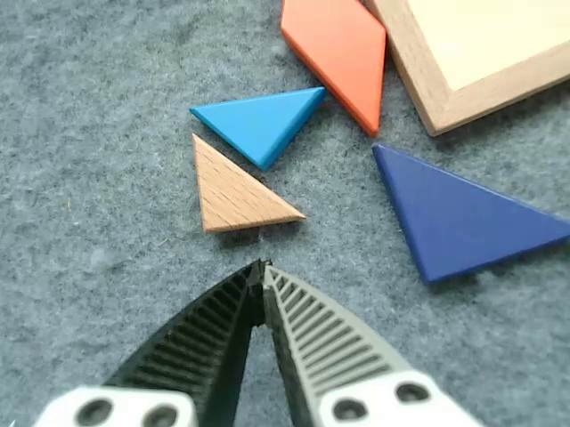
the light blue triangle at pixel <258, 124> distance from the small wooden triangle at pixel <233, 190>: 2.4 centimeters
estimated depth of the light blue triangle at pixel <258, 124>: 13.4 centimeters
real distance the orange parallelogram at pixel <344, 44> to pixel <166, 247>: 9.3 centimeters
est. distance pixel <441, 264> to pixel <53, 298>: 13.7 centimeters
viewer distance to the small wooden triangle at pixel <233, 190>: 13.3 centimeters
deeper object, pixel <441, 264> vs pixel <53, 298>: Pixel <53, 298>
